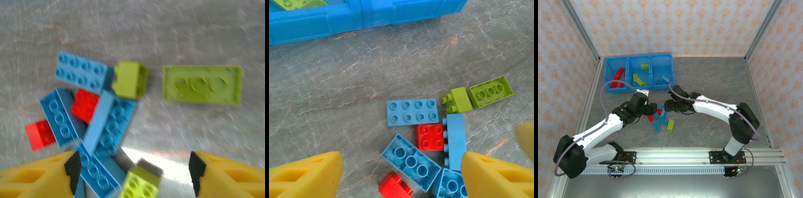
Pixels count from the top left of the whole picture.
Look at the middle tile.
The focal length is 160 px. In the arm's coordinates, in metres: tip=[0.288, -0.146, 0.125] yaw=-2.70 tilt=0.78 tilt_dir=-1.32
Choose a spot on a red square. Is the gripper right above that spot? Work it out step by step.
Red square: pixel (431, 137)
Spot straight below the gripper: (386, 155)
Error right in the picture ≈ 0.053 m
Error up in the picture ≈ 0.020 m
Picture right, in the arm's axes = (cos(yaw), sin(yaw)) = (cos(-2.70), sin(-2.70)) = (-0.904, -0.427)
Picture up, in the arm's axes = (-sin(yaw), cos(yaw)) = (0.427, -0.904)
Move = error right * picture right + error up * picture up = 0.053 * (-0.904, -0.427) + 0.020 * (0.427, -0.904) = (-0.039, -0.041) m
New position = tip + move = (0.288, -0.146) + (-0.039, -0.041) = (0.249, -0.187) m
Distance to move = sqrt((-0.039)^2 + (-0.041)^2) = 0.057 m
Lined up (within 0.02 m)? 0.057 >= 0.02, so no
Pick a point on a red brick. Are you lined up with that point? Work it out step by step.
Red brick: pixel (394, 186)
Spot straight below the gripper: (386, 155)
Error right in the picture ≈ 0.007 m
Error up in the picture ≈ -0.029 m
Picture right, in the arm's axes = (cos(yaw), sin(yaw)) = (cos(-2.70), sin(-2.70)) = (-0.904, -0.427)
Picture up, in the arm's axes = (-sin(yaw), cos(yaw)) = (0.427, -0.904)
Move = error right * picture right + error up * picture up = 0.007 * (-0.904, -0.427) + (-0.029) * (0.427, -0.904) = (-0.019, 0.023) m
New position = tip + move = (0.288, -0.146) + (-0.019, 0.023) = (0.269, -0.123) m
Distance to move = sqrt((-0.019)^2 + 0.023^2) = 0.030 m
Lined up (within 0.02 m)? 0.030 >= 0.02, so no
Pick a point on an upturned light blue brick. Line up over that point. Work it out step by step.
Upturned light blue brick: pixel (411, 161)
Spot straight below the gripper: (386, 155)
Error right in the picture ≈ 0.029 m
Error up in the picture ≈ -0.007 m
Picture right, in the arm's axes = (cos(yaw), sin(yaw)) = (cos(-2.70), sin(-2.70)) = (-0.904, -0.427)
Picture up, in the arm's axes = (-sin(yaw), cos(yaw)) = (0.427, -0.904)
Move = error right * picture right + error up * picture up = 0.029 * (-0.904, -0.427) + (-0.007) * (0.427, -0.904) = (-0.029, -0.006) m
New position = tip + move = (0.288, -0.146) + (-0.029, -0.006) = (0.259, -0.152) m
Distance to move = sqrt((-0.029)^2 + (-0.006)^2) = 0.030 m
Lined up before moving (within 0.02 m)? 0.030 >= 0.02, so no
